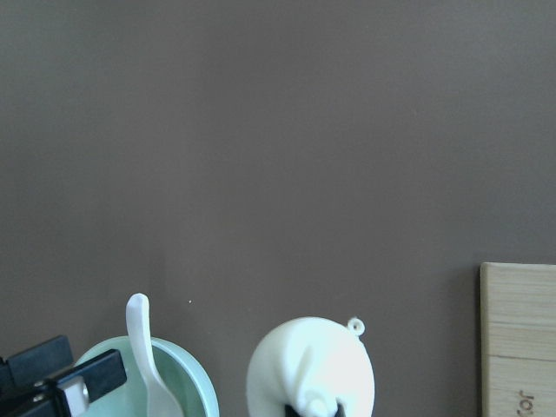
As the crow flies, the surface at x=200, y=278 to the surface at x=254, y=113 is 6 in.
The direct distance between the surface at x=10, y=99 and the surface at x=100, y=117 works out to 5 in.
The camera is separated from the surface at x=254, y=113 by 14 in.
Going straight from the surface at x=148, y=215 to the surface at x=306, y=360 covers 11 in.
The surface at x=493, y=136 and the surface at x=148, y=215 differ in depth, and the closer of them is the surface at x=493, y=136.
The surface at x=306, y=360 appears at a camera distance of 6 in.
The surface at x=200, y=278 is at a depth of 14 in.
